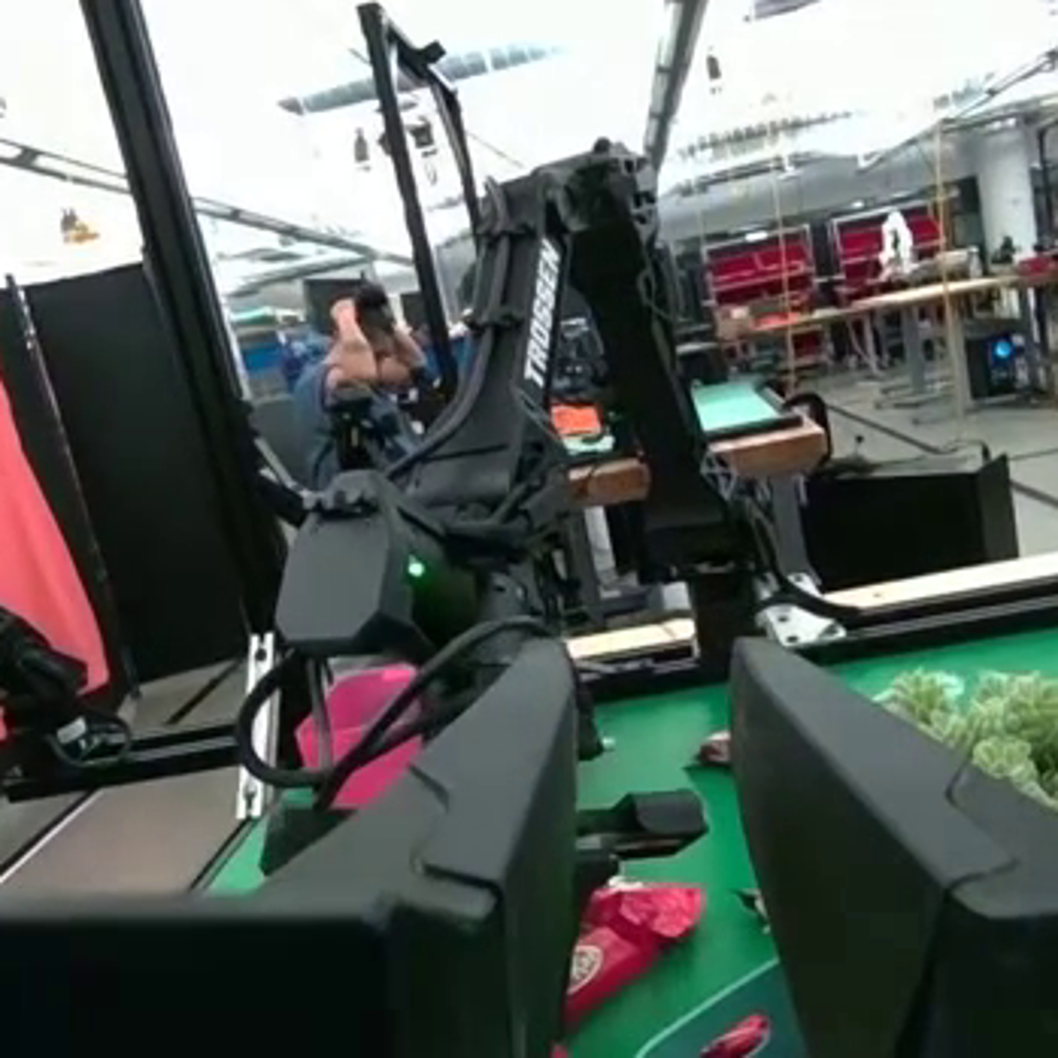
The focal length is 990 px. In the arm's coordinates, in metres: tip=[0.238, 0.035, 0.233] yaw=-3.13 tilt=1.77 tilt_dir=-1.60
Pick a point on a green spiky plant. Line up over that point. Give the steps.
Green spiky plant: pixel (1056, 735)
Spot straight below the gripper: below the picture
Gap right in the picture: about 0.132 m
Gap up in the picture: about 0.196 m
Picture right, in the arm's axes = (cos(yaw), sin(yaw)) = (cos(-3.13), sin(-3.13)) = (-1.000, -0.012)
Picture up, in the arm's axes = (-sin(yaw), cos(yaw)) = (0.012, -1.000)
Move = gap right * picture right + gap up * picture up = 0.132 * (-1.000, -0.012) + 0.196 * (0.012, -1.000) = (-0.130, -0.198) m
New position = tip + move = (0.238, 0.035) + (-0.130, -0.198) = (0.108, -0.163) m
Length of the move = sqrt((-0.130)^2 + (-0.198)^2) = 0.237 m
Lined up already (within 0.02 m)? 0.237 >= 0.02, so no
